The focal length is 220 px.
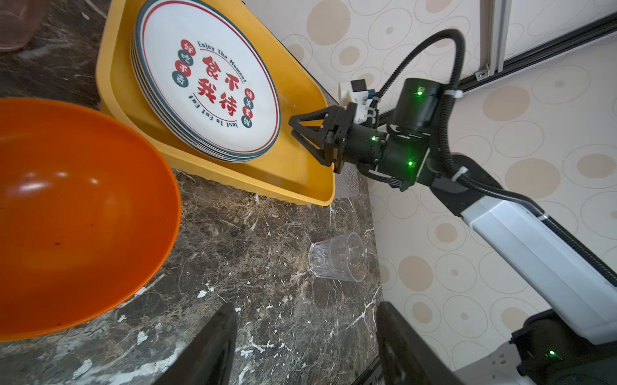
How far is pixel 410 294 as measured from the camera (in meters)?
0.716

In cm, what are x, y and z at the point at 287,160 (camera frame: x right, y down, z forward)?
(-3.7, -6.0, 43.1)

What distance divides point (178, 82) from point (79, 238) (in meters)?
0.182

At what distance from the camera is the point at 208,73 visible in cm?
28.9

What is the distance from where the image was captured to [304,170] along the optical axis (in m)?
0.465

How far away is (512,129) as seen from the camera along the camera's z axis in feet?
2.067

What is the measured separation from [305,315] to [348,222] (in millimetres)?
276

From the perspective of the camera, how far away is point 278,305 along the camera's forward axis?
0.344 m

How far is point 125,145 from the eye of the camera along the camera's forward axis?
145 mm

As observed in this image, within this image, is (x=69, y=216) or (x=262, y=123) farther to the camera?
(x=262, y=123)

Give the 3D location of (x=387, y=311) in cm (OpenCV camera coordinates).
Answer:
(3.2, 4.4, 8.6)

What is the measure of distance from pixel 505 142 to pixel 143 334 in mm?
899

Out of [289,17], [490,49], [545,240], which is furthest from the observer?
[490,49]

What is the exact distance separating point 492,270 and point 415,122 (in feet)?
1.903

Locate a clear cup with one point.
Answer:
(336,261)

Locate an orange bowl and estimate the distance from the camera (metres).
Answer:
[76,213], 0.155 metres

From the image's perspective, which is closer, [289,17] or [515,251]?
[515,251]

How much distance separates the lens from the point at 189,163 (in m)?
0.206

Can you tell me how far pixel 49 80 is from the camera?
18.9cm
